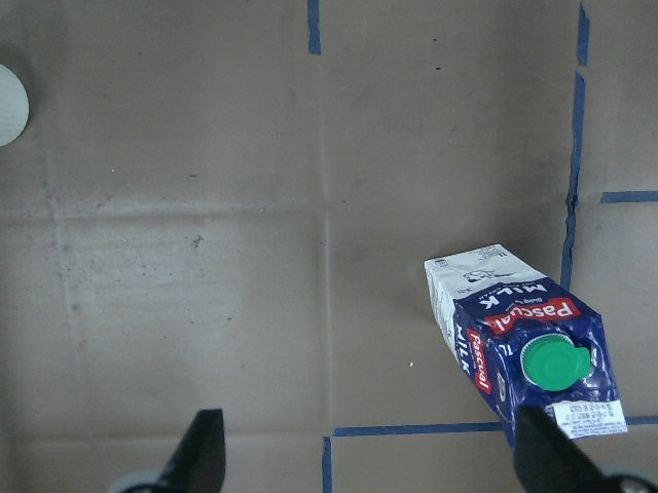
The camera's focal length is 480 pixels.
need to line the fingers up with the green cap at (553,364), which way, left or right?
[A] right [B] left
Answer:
A
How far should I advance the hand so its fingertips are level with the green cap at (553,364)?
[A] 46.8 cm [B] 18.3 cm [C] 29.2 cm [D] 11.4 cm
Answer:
D
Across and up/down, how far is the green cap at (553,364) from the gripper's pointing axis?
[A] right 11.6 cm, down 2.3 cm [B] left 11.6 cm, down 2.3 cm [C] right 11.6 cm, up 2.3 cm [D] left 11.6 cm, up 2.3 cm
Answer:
A
